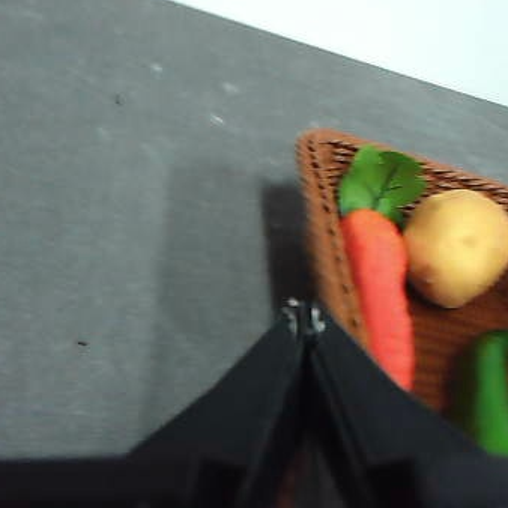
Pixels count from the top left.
**Question:** How far ahead of your fingertips is the tan potato, counting only the way the gripper faces? I need it in inches. No need to be exact.
**Answer:** 9in

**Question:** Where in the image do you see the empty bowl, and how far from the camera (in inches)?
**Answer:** Not found

